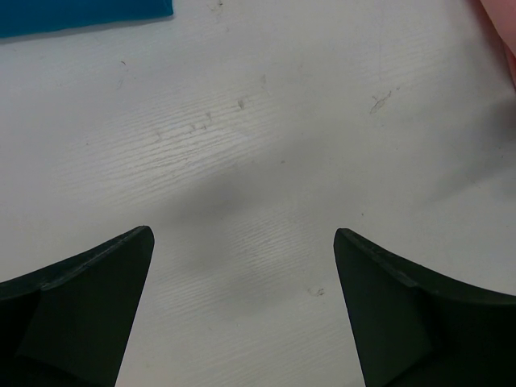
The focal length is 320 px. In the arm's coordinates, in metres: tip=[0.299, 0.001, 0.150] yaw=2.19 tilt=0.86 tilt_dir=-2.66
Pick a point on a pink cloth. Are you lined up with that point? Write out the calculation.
Pink cloth: pixel (501, 19)
Where the gripper would land if lowered vertically: (224, 213)
Gap right in the picture ~ 0.252 m
Gap up in the picture ~ 0.179 m
Picture right, in the arm's axes = (cos(yaw), sin(yaw)) = (cos(2.19), sin(2.19)) = (-0.580, 0.814)
Picture up, in the arm's axes = (-sin(yaw), cos(yaw)) = (-0.814, -0.580)
Move = gap right * picture right + gap up * picture up = 0.252 * (-0.580, 0.814) + 0.179 * (-0.814, -0.580) = (-0.292, 0.101) m
New position = tip + move = (0.299, 0.001) + (-0.292, 0.101) = (0.007, 0.102) m
Length of the move = sqrt((-0.292)**2 + 0.101**2) = 0.309 m
Lined up (within 0.02 m)? 0.309 >= 0.02, so no
